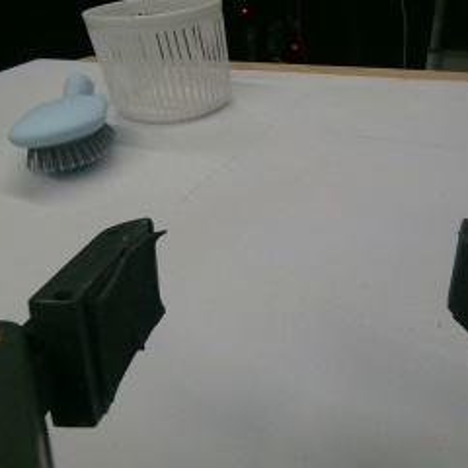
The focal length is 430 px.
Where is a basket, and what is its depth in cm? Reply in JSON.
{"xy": [156, 38], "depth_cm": 34.8}
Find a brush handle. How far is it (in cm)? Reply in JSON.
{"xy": [77, 82], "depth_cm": 43.9}
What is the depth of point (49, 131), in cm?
29.4
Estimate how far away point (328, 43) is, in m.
1.723
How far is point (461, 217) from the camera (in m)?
0.243
